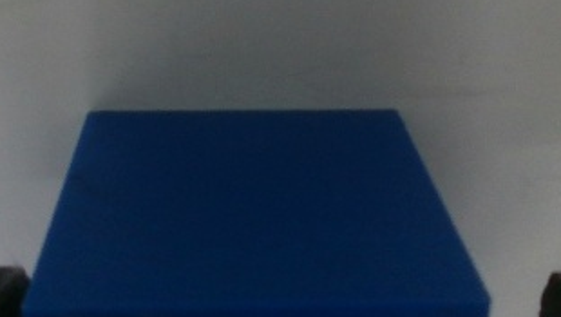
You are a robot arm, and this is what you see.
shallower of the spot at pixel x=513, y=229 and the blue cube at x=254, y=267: The blue cube at x=254, y=267.
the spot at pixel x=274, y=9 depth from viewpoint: 5.4 inches.
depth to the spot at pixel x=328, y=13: 5.5 inches.
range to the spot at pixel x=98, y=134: 5.3 inches.
